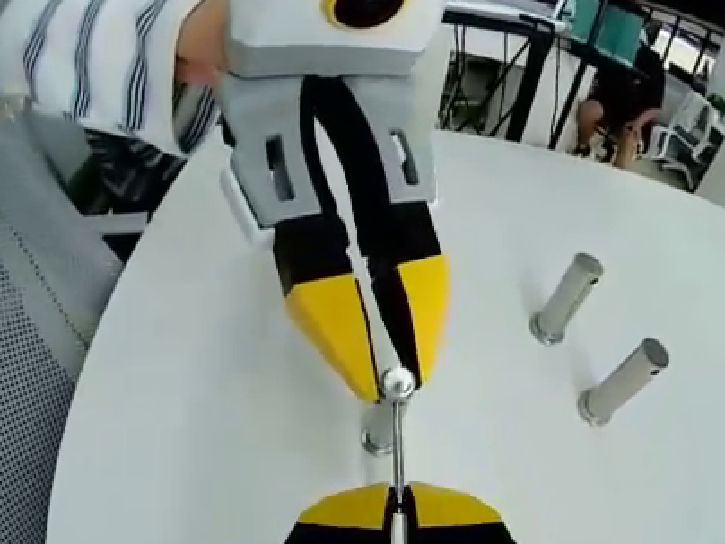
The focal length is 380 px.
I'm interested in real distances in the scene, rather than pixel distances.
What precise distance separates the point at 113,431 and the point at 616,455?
290mm

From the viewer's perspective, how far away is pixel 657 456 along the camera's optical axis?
0.546 feet

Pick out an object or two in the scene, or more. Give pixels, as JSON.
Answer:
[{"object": "cotter pin", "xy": [397, 449]}]

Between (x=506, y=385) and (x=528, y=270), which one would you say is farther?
(x=528, y=270)

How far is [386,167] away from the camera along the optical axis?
0.14 meters

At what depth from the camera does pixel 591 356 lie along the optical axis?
0.22 metres

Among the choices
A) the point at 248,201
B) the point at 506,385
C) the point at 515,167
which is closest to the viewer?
the point at 248,201

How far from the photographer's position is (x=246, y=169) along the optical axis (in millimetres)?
123

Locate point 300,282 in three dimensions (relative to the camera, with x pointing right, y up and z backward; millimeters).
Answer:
(-20, -3, -120)

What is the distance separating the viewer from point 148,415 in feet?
0.56

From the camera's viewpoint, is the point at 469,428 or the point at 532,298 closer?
the point at 469,428

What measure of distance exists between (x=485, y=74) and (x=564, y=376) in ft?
7.46

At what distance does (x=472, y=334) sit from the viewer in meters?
0.23

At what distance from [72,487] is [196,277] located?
16.1cm

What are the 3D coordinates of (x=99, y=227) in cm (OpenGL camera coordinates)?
(-47.1, 9.5, -56.3)

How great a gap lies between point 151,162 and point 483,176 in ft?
1.65

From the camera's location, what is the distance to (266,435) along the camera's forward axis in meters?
0.17

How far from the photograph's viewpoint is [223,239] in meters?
0.28
